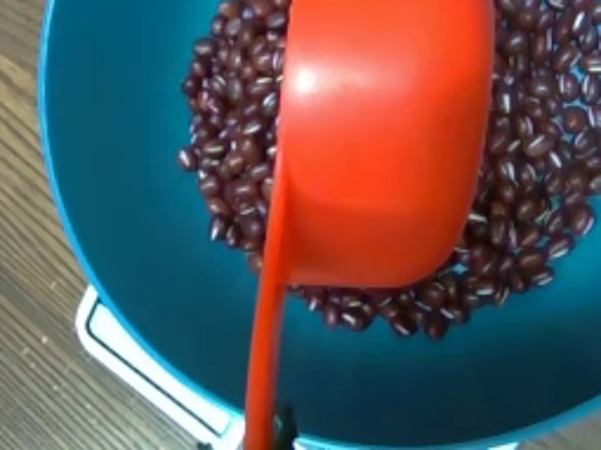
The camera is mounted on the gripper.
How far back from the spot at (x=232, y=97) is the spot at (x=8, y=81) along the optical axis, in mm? 95
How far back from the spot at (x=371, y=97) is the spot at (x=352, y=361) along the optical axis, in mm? 82
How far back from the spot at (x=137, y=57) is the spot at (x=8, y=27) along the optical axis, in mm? 104
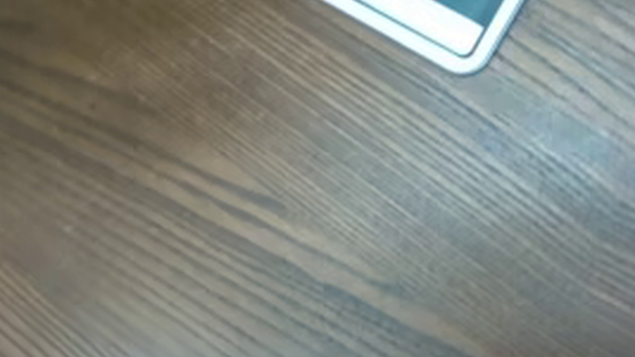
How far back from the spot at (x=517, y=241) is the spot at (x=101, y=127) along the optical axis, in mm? 57
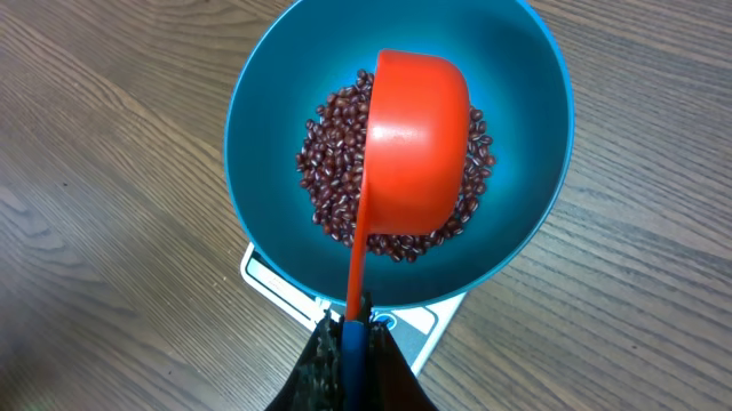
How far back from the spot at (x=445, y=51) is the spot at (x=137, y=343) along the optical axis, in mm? 106
